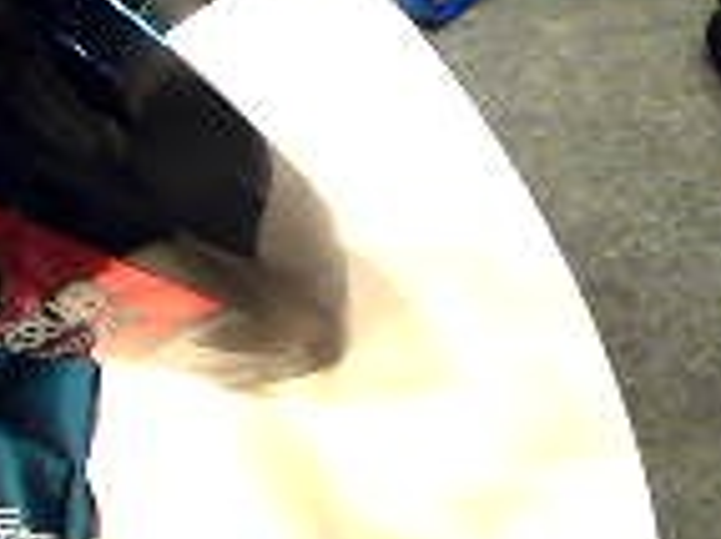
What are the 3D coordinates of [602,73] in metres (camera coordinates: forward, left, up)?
(0.130, -0.094, 0.081)

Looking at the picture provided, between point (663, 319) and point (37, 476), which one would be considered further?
point (37, 476)

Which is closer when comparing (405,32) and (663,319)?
(663,319)

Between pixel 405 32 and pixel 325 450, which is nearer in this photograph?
pixel 325 450

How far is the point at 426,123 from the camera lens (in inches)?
5.59

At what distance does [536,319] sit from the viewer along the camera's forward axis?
0.351ft

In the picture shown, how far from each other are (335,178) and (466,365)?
86 millimetres

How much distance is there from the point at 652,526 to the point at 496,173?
11.8cm

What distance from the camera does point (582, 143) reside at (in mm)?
125

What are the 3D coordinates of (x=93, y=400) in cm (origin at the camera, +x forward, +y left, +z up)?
(17.4, 15.1, -6.8)

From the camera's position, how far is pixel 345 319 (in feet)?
0.42

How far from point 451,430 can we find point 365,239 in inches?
2.79

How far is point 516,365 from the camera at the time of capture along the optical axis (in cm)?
10.5

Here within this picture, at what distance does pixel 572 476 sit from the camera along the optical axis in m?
0.09

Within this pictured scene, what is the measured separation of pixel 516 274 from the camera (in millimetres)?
114

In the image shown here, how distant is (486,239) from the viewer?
4.75 inches

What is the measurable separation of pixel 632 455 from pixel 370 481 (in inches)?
3.13

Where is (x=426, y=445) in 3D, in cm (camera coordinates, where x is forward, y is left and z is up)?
(10.6, -2.1, -5.2)

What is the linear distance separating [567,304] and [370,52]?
0.14 meters

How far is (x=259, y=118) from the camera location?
0.18m

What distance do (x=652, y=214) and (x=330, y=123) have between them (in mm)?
125
